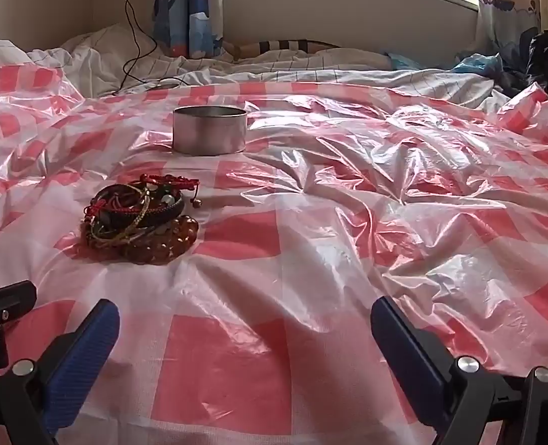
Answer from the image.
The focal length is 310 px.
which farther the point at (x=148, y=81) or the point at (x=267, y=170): The point at (x=148, y=81).
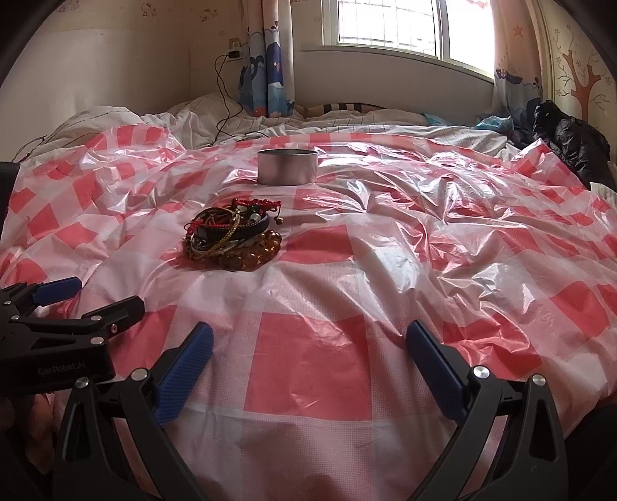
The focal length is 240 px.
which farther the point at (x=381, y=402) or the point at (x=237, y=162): The point at (x=237, y=162).
